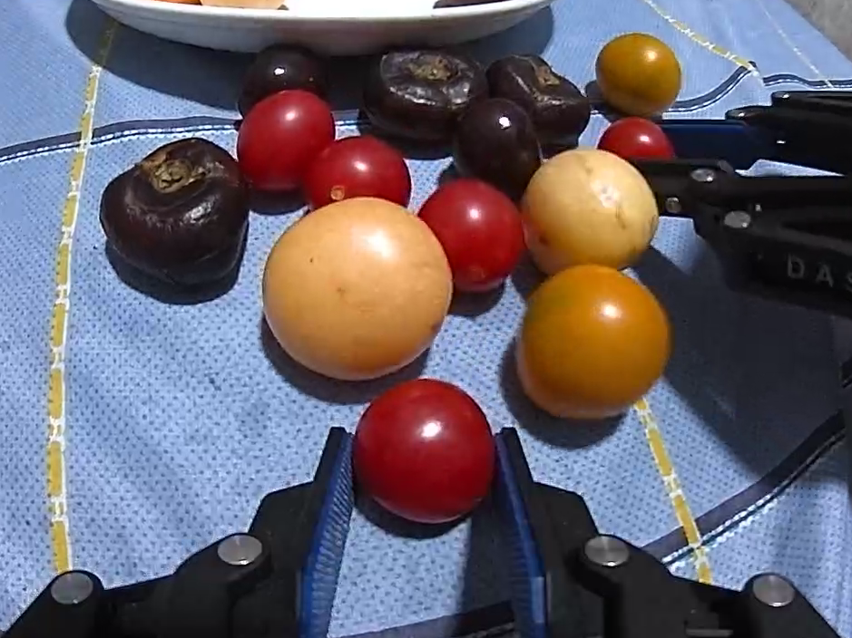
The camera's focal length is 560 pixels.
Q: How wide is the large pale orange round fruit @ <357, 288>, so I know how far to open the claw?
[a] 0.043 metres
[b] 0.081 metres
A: [a]
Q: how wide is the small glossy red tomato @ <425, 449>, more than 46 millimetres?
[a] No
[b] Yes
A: [a]
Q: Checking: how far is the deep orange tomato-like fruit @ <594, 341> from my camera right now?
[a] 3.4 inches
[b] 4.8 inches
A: [b]
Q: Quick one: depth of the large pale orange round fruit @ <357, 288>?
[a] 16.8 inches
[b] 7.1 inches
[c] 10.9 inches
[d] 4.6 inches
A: [d]
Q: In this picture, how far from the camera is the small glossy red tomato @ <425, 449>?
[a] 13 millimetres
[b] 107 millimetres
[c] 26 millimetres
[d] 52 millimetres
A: [b]
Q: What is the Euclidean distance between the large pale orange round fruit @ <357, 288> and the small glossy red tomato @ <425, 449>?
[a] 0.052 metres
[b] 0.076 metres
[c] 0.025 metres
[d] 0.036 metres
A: [d]
